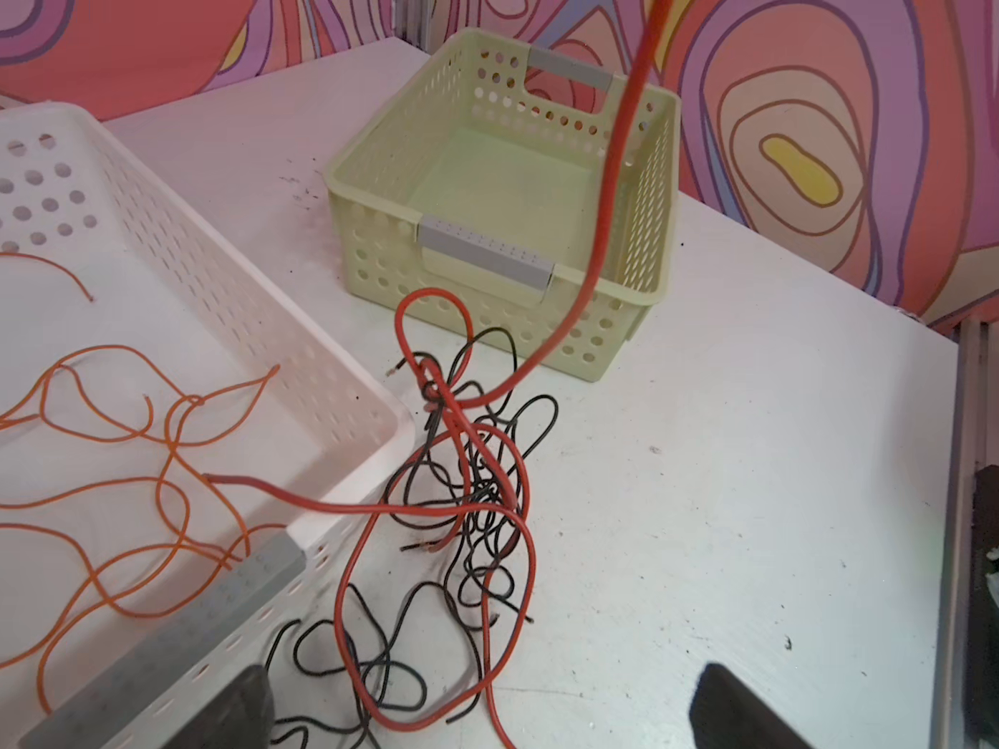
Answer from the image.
**Question:** With fingertips that can travel 6 inches in a straight line, would the gripper manage to reach the white basket at (223,332)?
**Answer:** No

**Question:** Which horizontal direction does the white basket at (223,332) take toward the pale green basket at (461,186) in this image, right or left?
**Answer:** Right

**Question:** How does the white basket at (223,332) compare with the pale green basket at (461,186) in distance from the camera? Answer closer or farther.
**Answer:** Closer

**Question:** If the pale green basket at (461,186) is your reference, is the white basket at (223,332) up or down in this image?
**Answer:** Down

